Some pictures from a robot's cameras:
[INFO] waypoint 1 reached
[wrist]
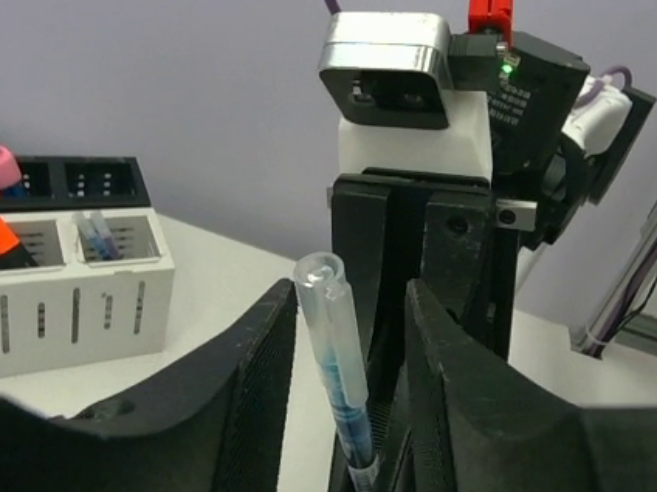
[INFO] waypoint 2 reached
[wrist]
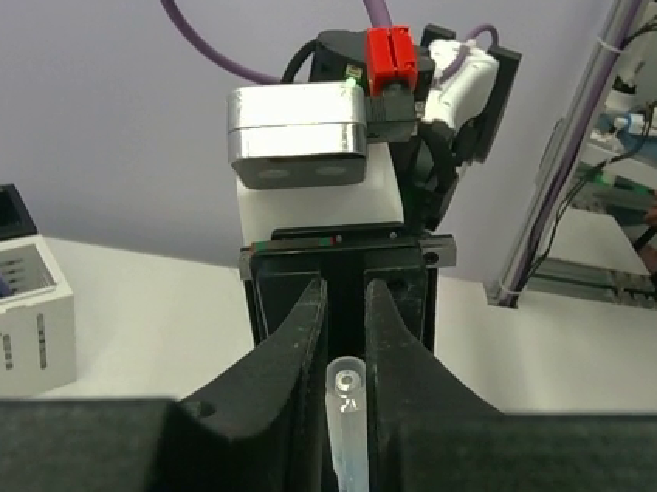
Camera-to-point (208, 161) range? 86.1cm from the camera.
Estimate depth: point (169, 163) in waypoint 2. Point (169, 163) in waypoint 2 sits about 86.6cm away.
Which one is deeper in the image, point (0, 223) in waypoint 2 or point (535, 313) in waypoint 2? Point (535, 313) in waypoint 2 is deeper.
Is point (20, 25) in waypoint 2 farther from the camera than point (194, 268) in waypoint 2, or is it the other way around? I'd go with point (194, 268) in waypoint 2.
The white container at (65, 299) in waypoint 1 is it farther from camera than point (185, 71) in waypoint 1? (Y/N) N
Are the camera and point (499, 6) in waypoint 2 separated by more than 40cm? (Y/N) Y
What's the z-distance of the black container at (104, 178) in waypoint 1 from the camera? 77.1cm or so.
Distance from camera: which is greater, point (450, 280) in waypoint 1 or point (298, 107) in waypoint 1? Farther: point (298, 107) in waypoint 1
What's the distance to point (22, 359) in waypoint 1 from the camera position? The depth is 64.2cm.
